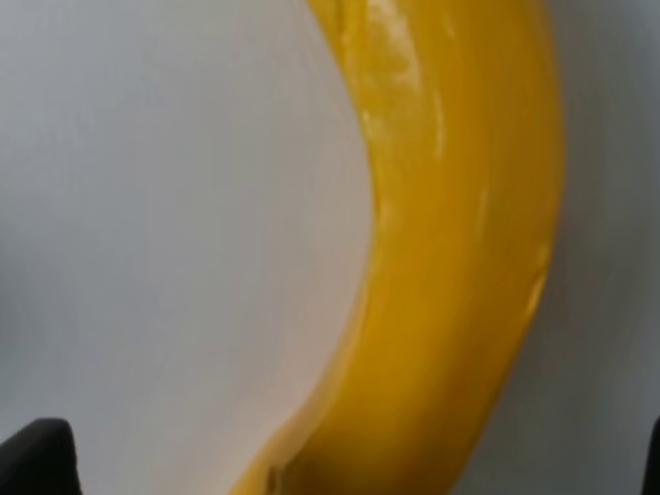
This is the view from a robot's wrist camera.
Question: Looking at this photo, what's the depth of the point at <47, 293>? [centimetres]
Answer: 17.7 centimetres.

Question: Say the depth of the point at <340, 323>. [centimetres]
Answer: 17.4 centimetres.

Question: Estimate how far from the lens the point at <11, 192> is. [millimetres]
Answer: 171 millimetres.

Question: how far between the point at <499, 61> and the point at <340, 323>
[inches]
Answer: 2.9 inches.

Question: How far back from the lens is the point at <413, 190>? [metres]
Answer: 0.130 metres.

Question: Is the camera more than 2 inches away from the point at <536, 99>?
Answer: Yes.

